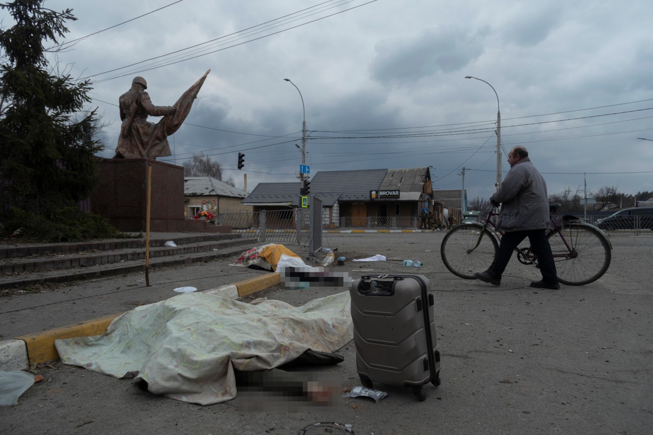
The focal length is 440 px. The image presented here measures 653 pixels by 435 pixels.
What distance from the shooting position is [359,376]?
2889 mm

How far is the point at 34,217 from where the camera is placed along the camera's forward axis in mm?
8391

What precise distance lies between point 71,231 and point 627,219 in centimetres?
2740

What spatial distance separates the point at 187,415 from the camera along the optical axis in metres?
2.46

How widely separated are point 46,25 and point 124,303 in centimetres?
785

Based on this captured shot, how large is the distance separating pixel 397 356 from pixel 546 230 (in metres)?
4.20

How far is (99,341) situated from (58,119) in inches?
294

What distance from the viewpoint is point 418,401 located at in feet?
8.61

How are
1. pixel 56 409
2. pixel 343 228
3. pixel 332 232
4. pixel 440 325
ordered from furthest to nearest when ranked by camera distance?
pixel 343 228 → pixel 332 232 → pixel 440 325 → pixel 56 409

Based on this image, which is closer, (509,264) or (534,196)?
(534,196)

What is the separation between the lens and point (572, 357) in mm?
3318

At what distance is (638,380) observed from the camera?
2.88 meters

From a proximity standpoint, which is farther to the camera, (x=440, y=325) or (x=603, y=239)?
(x=603, y=239)

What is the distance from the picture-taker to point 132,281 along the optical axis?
255 inches

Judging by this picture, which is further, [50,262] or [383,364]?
[50,262]

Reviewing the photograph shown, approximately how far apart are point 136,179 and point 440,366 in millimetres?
11064

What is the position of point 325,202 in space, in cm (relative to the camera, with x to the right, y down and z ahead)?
(-12, -138, 4109)

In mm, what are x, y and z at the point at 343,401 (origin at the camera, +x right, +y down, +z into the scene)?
(102, 1100, 2646)

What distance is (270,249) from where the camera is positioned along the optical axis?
8.28 meters

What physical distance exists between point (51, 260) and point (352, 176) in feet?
133

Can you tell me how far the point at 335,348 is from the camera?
3.61 meters

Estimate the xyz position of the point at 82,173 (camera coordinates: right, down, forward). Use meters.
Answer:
(-5.43, -0.98, 9.84)

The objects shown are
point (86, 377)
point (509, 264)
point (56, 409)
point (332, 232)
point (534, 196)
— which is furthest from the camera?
point (332, 232)
